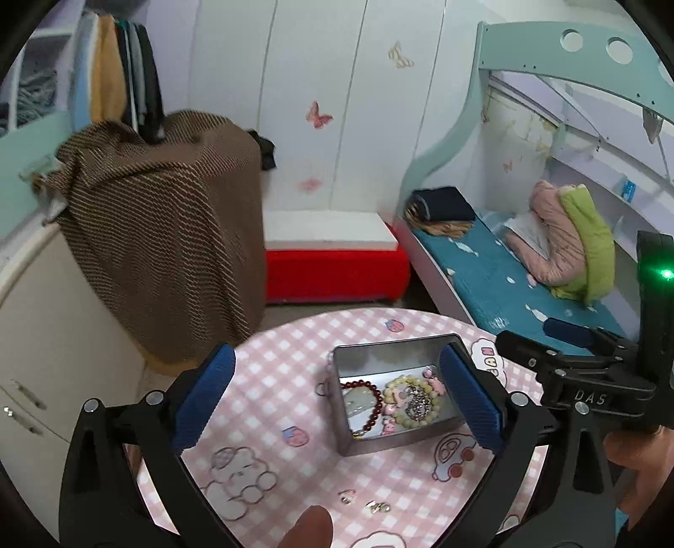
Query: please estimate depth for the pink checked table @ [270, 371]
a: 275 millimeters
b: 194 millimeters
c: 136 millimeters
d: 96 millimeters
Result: a
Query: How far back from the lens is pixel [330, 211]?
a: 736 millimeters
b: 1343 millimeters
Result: b
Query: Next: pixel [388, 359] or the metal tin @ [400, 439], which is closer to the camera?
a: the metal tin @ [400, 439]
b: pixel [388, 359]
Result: a
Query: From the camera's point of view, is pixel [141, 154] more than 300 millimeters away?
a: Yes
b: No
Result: a
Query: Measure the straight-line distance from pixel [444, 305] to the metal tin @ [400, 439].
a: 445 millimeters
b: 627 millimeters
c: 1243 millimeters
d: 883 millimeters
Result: d
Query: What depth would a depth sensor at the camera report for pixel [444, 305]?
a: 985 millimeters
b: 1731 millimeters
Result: a
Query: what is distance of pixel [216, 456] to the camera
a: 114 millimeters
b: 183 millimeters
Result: b
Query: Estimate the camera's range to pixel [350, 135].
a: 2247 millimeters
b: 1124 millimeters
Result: b
